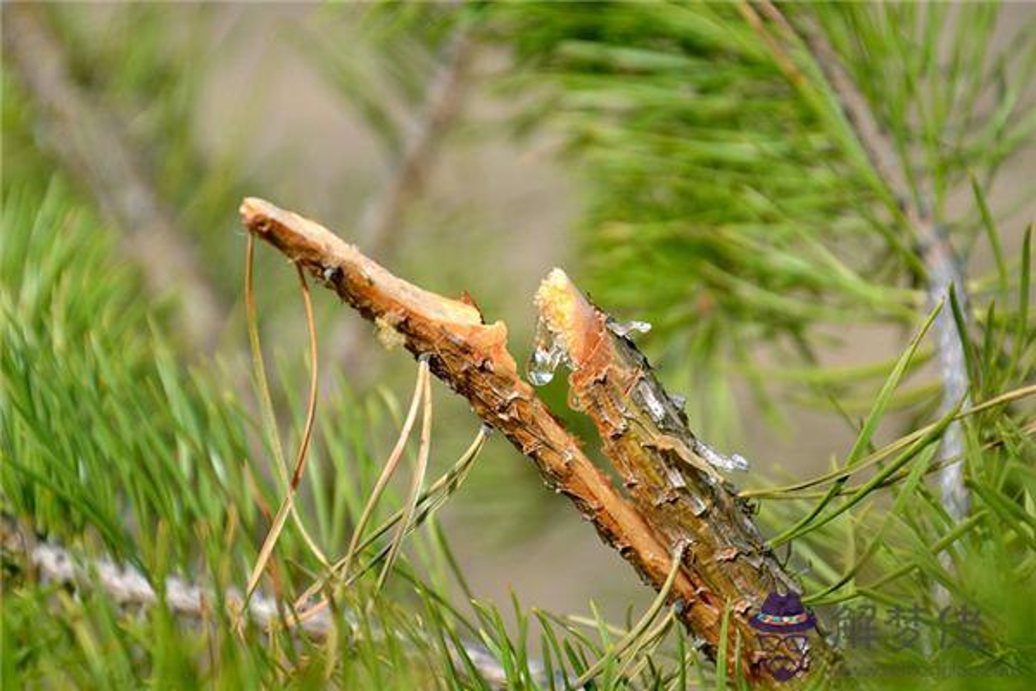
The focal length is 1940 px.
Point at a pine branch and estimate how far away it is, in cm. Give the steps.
Location: (532, 427)
Opposite edges: (247, 199), (770, 681)
Size in the image = √((770 - 247)² + (681 - 199)²) = 711 px
Real size ≈ 9.4 cm
Depth = focal length · real size / size in the image = 1940 · 9.4 / 711 = 25.6 cm
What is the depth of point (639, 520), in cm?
25.7
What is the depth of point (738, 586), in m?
0.255
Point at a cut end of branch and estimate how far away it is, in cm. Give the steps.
Location: (568, 315)
Opposite edges: (548, 273), (589, 353)
Size in the image = √((589 - 548)² + (353 - 273)²) = 90 px
Real size ≈ 1.2 cm
Depth = focal length · real size / size in the image = 1940 · 1.2 / 90 = 25.9 cm
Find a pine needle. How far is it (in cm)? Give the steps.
Location: (273, 429)
Opposite edges: (246, 602), (249, 235)
Size in the image = √((249 - 246)² + (602 - 235)²) = 367 px
Real size ≈ 5.1 cm
Depth = focal length · real size / size in the image = 1940 · 5.1 / 367 = 27.0 cm
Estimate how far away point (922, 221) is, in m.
0.371
